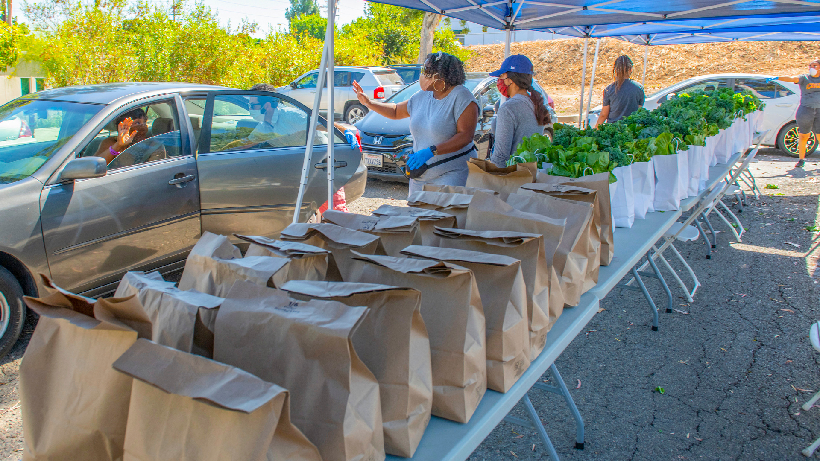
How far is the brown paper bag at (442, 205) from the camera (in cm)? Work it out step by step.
Edge pixels: (407, 198), (466, 215)
Physical span ~ 21.8 cm
Span in pixels = sqrt((466 - 407)**2 + (215 - 198)**2) = 61 px
Focal length ~ 510 px
Distance from the camera = focal length * physical span / span in pixels = 510 * 21.8 / 61 = 182.3 cm
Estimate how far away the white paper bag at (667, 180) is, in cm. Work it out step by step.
Edge pixels: (669, 154), (671, 210)
Physical span ~ 32.9 cm
Span in pixels = sqrt((671 - 669)**2 + (210 - 154)**2) = 56 px
Distance from the camera = focal length * physical span / span in pixels = 510 * 32.9 / 56 = 299.6 cm
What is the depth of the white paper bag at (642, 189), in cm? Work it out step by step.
Edge pixels: (639, 162), (644, 218)
Physical span ~ 31.2 cm
Span in pixels = sqrt((644 - 639)**2 + (218 - 162)**2) = 56 px
Distance from the camera = focal length * physical span / span in pixels = 510 * 31.2 / 56 = 284.1 cm
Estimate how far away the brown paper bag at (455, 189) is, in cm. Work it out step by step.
Edge pixels: (422, 187), (498, 192)
Physical span ~ 29.6 cm
Span in pixels = sqrt((498 - 422)**2 + (192 - 187)**2) = 76 px
Distance from the camera = focal length * physical span / span in pixels = 510 * 29.6 / 76 = 198.6 cm
